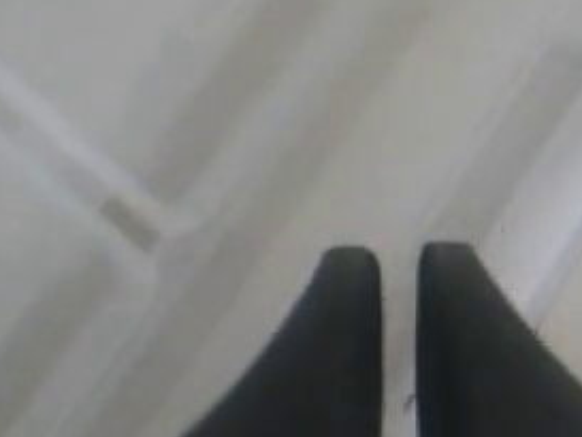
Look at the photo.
Input: Tell me the distance from the viewpoint to point (493, 241). (Unit: cm)
Output: 31.5 centimetres.
Input: Tell me the distance between the camera and point (563, 314). (Unit: cm)
Output: 29.2 centimetres.
Input: Quick one: depth of point (504, 267) in cm?
Output: 30.8 centimetres.
Input: the depth at point (446, 222) in cm?
Output: 32.3 centimetres.
Input: If you measured straight from point (504, 267) to point (446, 222) with a ruler, what would you get in cm?
Output: 2.5 centimetres.
Input: How much distance separates the camera from point (529, 192) in cm?
Output: 31.6 centimetres.
